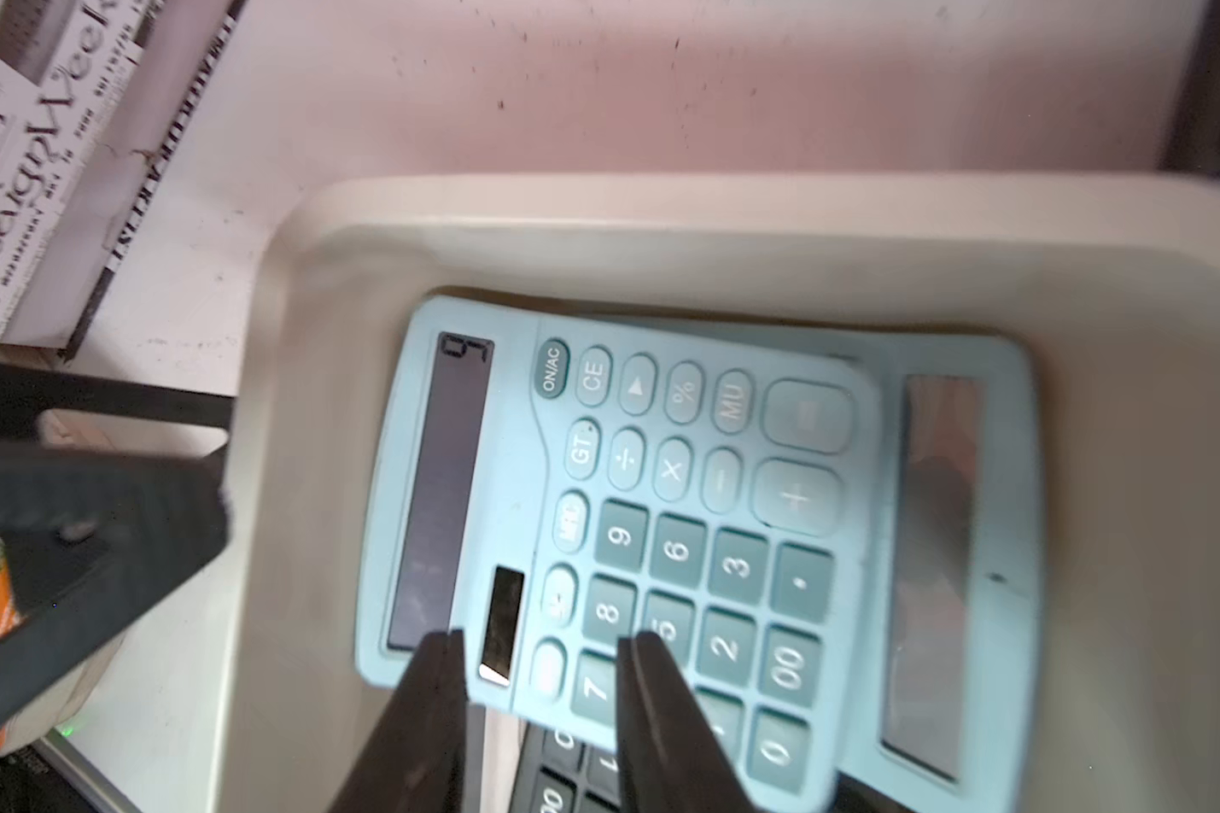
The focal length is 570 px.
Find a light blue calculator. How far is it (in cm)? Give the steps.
Pixel: (769, 494)
Edges: (367, 517), (1041, 597)
Span in the image = √((1041 - 367)² + (597 - 517)²) = 679 px
Physical span ≈ 19.2 cm
Depth = focal length × physical span / span in the image = 570 × 19.2 / 679 = 16.1 cm
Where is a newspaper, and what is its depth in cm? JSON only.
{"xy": [41, 38], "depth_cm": 34.0}
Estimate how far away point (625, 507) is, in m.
0.174
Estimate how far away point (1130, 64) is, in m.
0.219
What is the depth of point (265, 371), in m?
0.153
